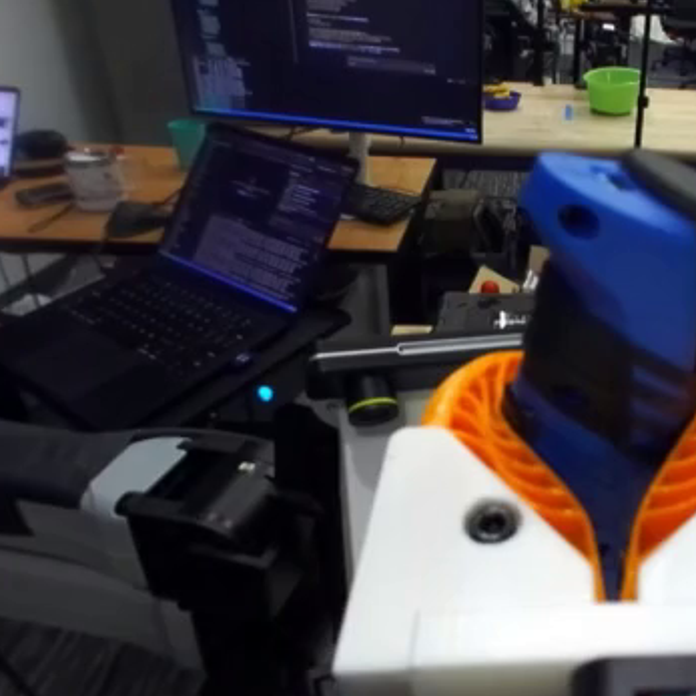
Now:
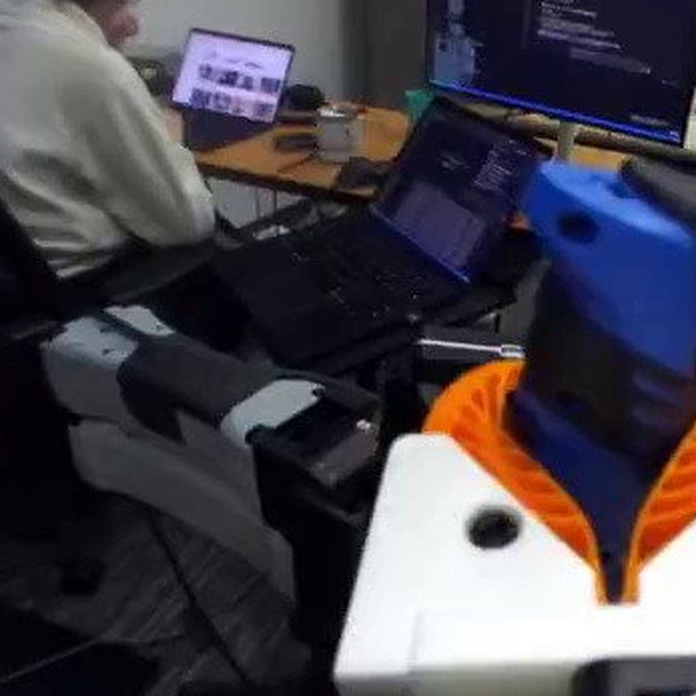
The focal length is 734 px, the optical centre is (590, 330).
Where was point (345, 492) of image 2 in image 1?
[245, 537]
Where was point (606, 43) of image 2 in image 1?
[385, 47]
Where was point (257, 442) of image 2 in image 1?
[130, 510]
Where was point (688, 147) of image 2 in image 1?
[486, 142]
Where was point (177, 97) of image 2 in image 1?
out of view
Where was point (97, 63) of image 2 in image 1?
out of view
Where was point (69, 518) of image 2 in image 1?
out of view
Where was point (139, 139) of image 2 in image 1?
out of view
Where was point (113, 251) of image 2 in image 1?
out of view
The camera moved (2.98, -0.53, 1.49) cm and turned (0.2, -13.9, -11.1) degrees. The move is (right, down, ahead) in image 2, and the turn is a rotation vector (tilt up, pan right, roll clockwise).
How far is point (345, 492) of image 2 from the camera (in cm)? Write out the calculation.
Match in image 1: (245, 537)
Lens distortion: small
Without the rotation = (245, 537) rotated by (-0.2, 13.9, 11.1) degrees = (413, 474)
Shift in x = 413 - 345 = 68 px
Pixels from centre = 413 - 590 = -177 px
Depth = (focal length · move right - pixels from centre · move ahead) / shift = (734 · 2.98 - (-177) · 1.49) / 68 = (2187.32 - (-263.73)) / 68 = 2451.05 / 68 = 36.0 cm
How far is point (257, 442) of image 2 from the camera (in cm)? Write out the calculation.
Match in image 1: (130, 510)
Lens distortion: small
Without the rotation = (130, 510) rotated by (-0.2, 13.9, 11.1) degrees = (326, 427)
Shift in x = 326 - 257 = 69 px
Pixels from centre = 326 - 590 = -264 px
Depth = (focal length · move right - pixels from centre · move ahead) / shift = (734 · 2.98 - (-264) · 1.49) / 69 = (2187.32 - (-393.36)) / 69 = 2580.68 / 69 = 37.4 cm
